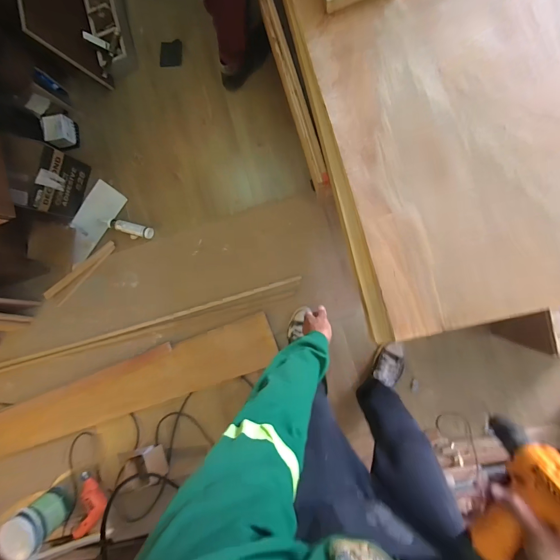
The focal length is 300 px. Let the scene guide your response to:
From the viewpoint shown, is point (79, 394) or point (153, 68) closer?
point (153, 68)

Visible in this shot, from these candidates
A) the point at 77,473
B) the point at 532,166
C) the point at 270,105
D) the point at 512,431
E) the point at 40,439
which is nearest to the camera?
the point at 512,431

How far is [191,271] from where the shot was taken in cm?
129.7

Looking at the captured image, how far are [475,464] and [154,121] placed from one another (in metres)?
1.847

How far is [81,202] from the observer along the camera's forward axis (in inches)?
52.28

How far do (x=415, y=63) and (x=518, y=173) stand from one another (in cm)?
34.4

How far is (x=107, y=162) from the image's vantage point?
1317mm

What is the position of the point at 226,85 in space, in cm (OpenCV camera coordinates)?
(-22.8, -82.0, 120.3)

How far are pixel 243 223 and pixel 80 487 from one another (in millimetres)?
1395

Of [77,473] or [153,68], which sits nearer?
[153,68]

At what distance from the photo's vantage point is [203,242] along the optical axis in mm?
1297

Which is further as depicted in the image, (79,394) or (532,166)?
(79,394)

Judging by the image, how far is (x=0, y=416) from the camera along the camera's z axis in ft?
5.466

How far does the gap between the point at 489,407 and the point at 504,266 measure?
700mm

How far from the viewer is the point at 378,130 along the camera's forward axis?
2.385ft

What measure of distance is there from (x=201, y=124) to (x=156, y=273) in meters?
0.684

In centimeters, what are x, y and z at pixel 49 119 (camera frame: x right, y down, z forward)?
(-100.2, -69.9, 120.1)

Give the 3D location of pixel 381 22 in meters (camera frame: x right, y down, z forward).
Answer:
(0.244, -0.626, 0.708)

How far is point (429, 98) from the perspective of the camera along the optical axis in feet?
2.325

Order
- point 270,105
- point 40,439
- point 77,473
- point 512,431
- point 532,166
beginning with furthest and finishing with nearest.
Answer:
point 40,439
point 77,473
point 270,105
point 532,166
point 512,431

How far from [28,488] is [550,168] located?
2.587m

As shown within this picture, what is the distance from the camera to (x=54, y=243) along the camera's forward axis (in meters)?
1.432

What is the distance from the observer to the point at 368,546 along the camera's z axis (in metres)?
0.279
